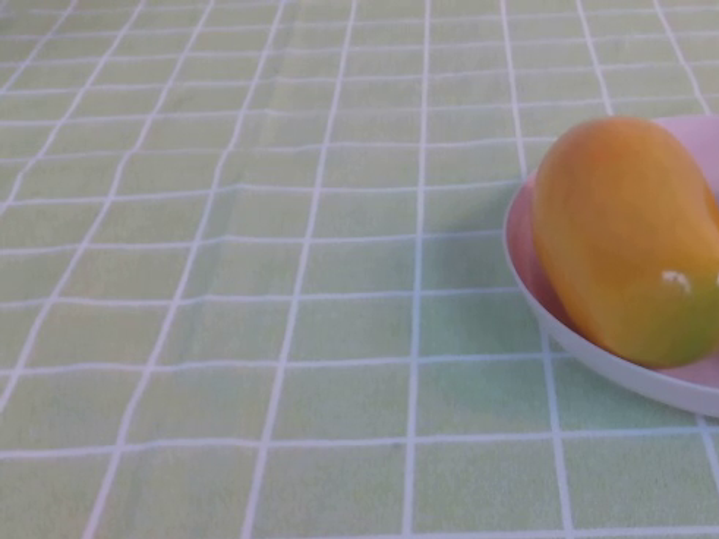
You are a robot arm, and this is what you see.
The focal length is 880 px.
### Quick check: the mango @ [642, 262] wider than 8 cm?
No.

